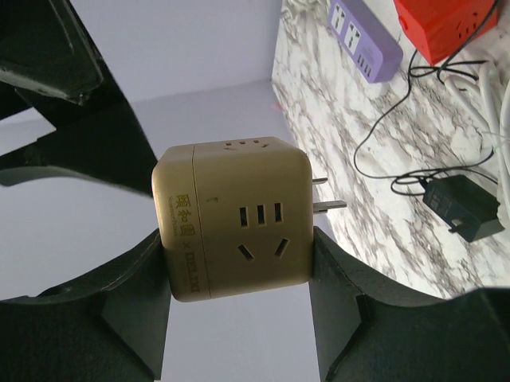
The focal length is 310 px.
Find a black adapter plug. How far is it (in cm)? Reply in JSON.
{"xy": [466, 207], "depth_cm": 31.4}
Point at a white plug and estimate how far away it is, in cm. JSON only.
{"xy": [236, 208], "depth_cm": 11.1}
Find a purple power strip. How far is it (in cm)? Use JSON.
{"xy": [374, 51], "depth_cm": 41.2}
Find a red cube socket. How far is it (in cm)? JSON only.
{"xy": [438, 25], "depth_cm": 26.4}
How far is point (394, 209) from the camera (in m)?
0.501
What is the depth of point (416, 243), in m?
0.468
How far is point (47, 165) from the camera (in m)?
0.193
